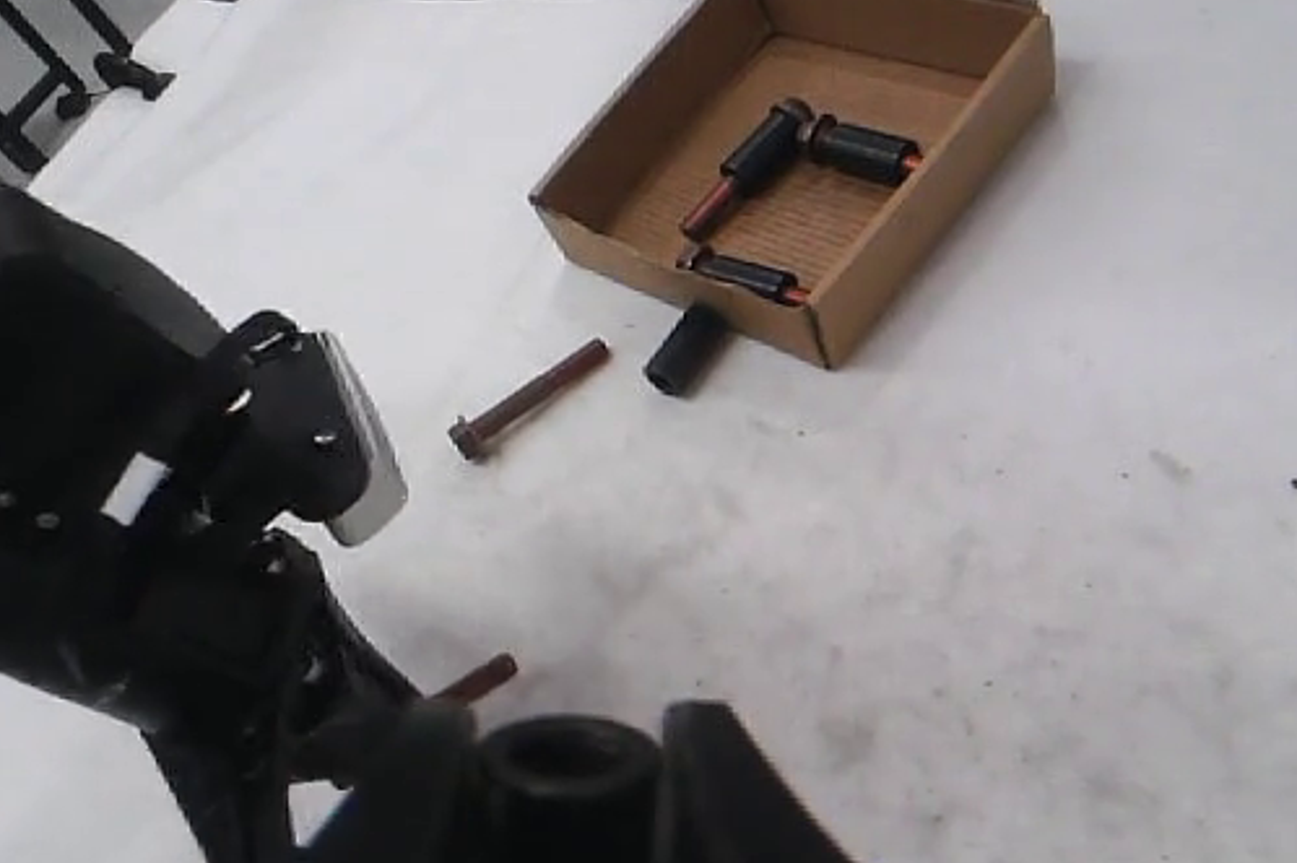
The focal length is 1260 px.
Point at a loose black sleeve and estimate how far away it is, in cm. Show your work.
Position in the image: (690, 349)
Endpoints: (659, 391), (716, 311)
Size in the image = sqrt((716 - 659)^2 + (391 - 311)^2) = 98 px
Physical size: about 3.9 cm
Distance = focal length * physical size / size in the image = 1260 * 3.9 / 98 = 50.1 cm
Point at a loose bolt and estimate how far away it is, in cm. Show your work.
Position in the image: (531, 399)
Endpoints: (458, 446), (608, 347)
Size in the image = sqrt((608 - 458)^2 + (446 - 347)^2) = 180 px
Physical size: about 7.4 cm
Distance = focal length * physical size / size in the image = 1260 * 7.4 / 180 = 51.8 cm
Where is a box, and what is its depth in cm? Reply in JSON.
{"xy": [942, 201], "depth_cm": 47.8}
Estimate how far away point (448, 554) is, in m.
0.500
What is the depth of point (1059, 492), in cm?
41.5
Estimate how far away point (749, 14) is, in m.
0.583
